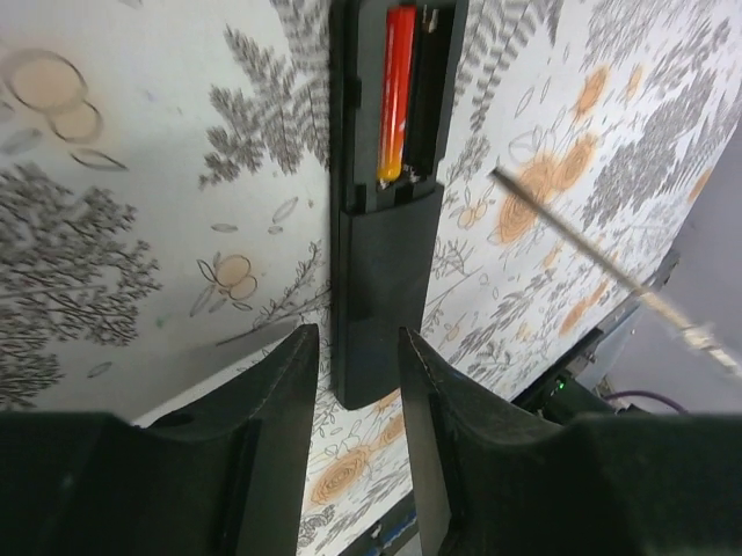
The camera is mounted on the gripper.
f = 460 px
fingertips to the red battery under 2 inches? no
